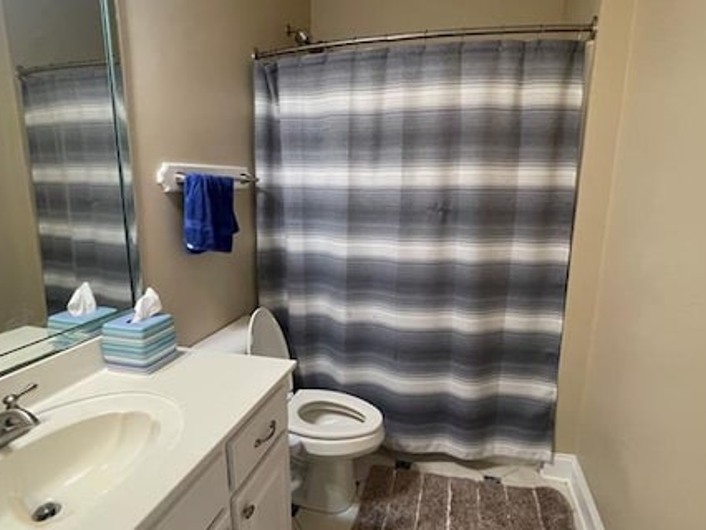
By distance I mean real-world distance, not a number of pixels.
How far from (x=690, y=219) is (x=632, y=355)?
0.49 m

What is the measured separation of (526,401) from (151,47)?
6.40 ft

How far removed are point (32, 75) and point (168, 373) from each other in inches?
31.6

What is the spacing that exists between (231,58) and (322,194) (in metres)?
0.65

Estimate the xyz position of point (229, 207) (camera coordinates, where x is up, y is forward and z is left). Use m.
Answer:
(0.20, 1.58, 0.45)

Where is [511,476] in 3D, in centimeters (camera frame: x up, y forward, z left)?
(-96, 197, -72)

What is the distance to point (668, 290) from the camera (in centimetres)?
114

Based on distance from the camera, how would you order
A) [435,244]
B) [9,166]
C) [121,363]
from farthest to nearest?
[435,244] → [121,363] → [9,166]

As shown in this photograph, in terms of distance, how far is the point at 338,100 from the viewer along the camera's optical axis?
1.82 metres

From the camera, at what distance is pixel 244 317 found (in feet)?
6.49

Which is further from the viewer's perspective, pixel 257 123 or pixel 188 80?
pixel 257 123

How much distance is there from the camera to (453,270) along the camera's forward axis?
185cm

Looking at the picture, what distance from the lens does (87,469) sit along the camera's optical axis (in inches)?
37.3

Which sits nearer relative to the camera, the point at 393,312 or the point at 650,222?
the point at 650,222

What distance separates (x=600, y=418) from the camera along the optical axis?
161 cm

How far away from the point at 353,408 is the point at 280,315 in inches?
22.7

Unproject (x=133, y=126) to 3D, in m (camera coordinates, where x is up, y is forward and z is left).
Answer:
(0.41, 1.32, 0.66)

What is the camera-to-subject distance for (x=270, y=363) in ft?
4.07

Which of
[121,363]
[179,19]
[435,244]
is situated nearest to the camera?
[121,363]

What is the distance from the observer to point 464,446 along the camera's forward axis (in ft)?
6.44

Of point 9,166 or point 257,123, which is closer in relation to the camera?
point 9,166

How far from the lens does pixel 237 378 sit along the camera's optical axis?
3.76 feet

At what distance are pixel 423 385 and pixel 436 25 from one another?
1.85 meters
